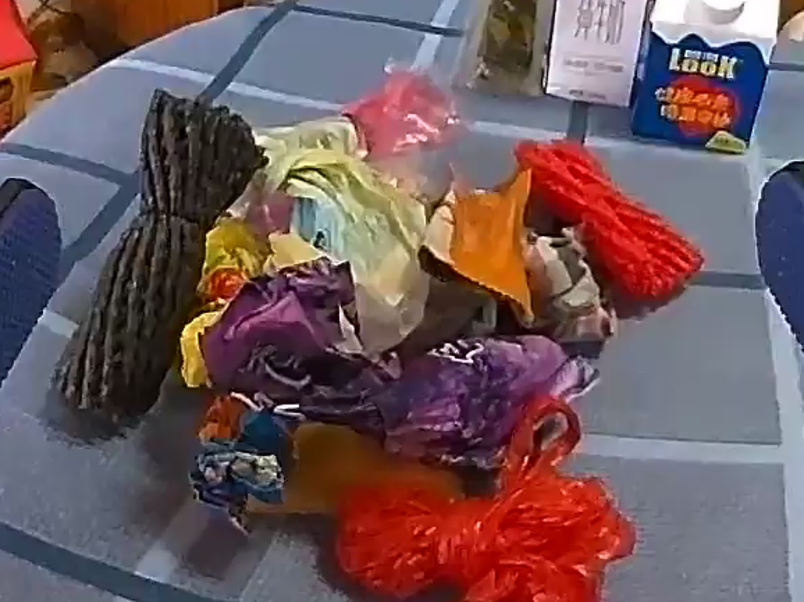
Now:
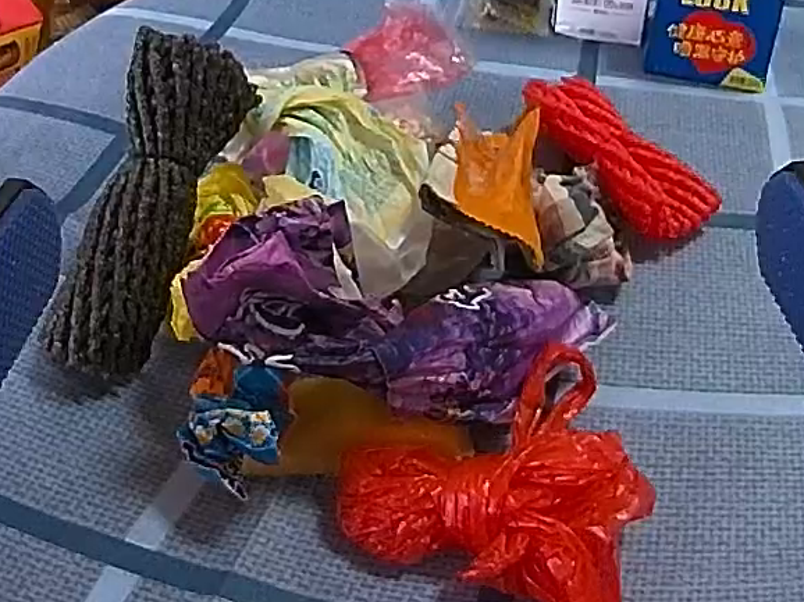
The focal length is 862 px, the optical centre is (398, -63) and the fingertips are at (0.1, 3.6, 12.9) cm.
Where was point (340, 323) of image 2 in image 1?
[342, 374]
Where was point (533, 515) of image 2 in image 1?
[521, 554]
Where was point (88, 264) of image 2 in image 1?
[102, 313]
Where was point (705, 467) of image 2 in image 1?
[684, 511]
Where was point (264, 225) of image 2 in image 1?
[277, 285]
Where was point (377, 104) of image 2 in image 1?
[377, 166]
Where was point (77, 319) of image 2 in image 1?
[90, 365]
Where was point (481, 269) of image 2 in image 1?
[474, 323]
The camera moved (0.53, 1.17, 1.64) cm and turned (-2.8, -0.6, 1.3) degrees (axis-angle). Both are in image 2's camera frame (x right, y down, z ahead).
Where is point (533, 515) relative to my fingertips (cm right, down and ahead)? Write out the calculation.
Same point in image 1: (521, 554)
Lens distortion: too large to triangulate
Depth ≈ 19.4 cm
Right of the camera ≈ 3.7 cm
Down from the camera ≈ 15.8 cm
Offset = (right, down, depth) - fingertips = (3.7, 15.8, 19.4) - (0.1, 3.6, 12.9) = (3.6, 12.2, 6.5) cm
Between the fingers? no
